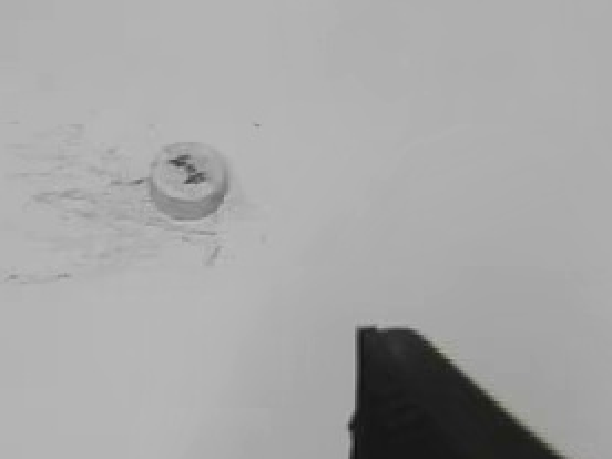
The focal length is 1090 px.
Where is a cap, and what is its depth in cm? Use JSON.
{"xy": [189, 178], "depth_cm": 41.1}
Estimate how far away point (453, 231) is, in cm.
41.3
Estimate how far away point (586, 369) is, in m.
0.38
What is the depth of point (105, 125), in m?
0.44
